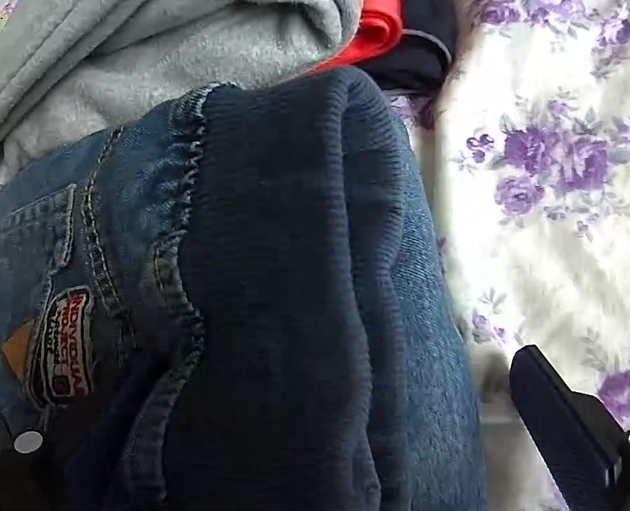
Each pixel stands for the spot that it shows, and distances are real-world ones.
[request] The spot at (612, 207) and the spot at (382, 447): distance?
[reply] 107mm
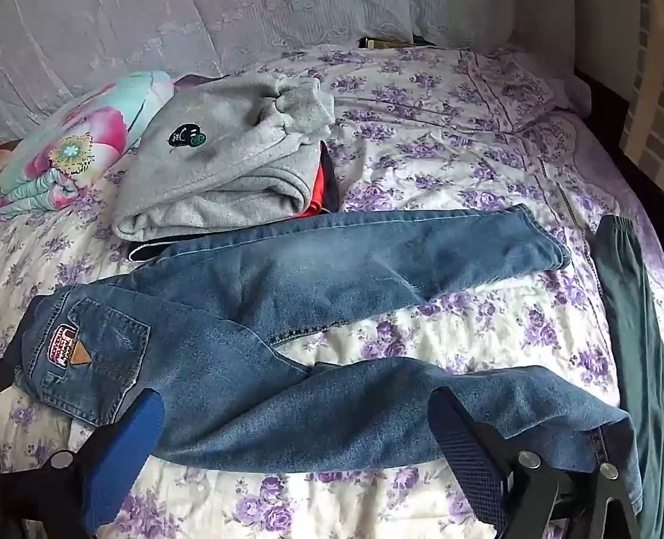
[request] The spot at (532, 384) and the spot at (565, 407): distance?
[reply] 26mm
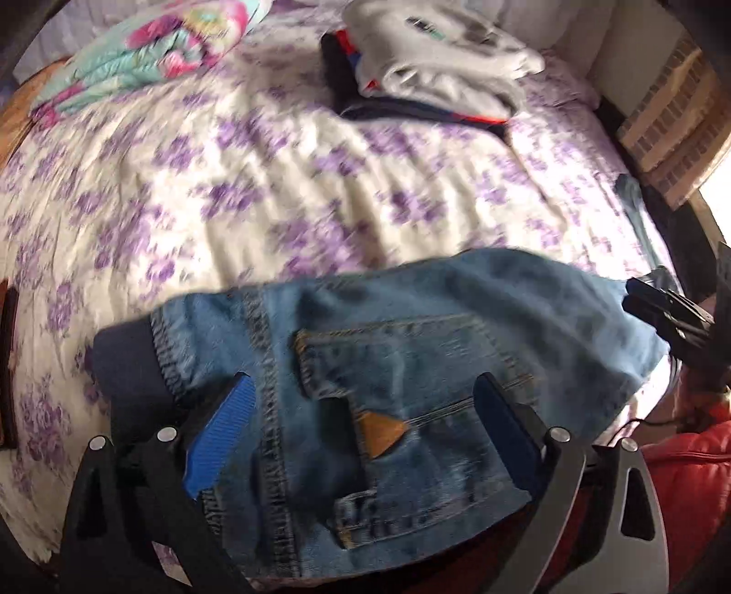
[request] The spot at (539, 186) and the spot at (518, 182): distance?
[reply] 51mm
